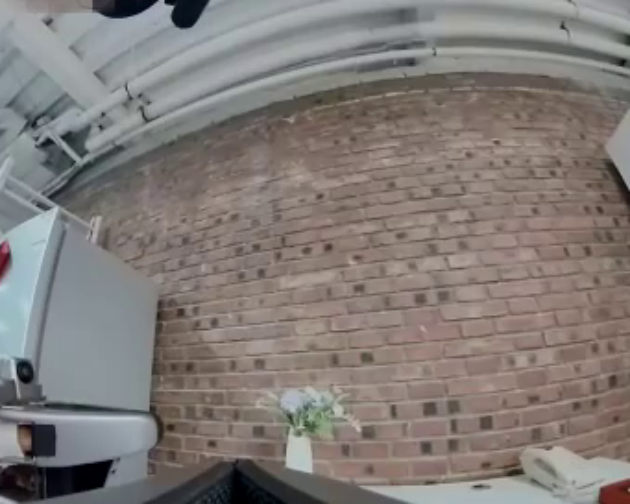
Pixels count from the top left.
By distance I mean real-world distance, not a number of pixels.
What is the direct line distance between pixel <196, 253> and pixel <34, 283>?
Estimated: 28 in.
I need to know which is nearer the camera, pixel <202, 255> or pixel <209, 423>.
Closer: pixel <209, 423>
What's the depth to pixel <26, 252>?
That's 21 in.
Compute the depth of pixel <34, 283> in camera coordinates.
18 in, roughly.
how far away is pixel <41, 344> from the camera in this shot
It's roughly 18 in from the lens.
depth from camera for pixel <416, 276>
Roughly 39 in.
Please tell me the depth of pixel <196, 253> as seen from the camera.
46 in, roughly.
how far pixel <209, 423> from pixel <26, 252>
Estimated: 33 in.
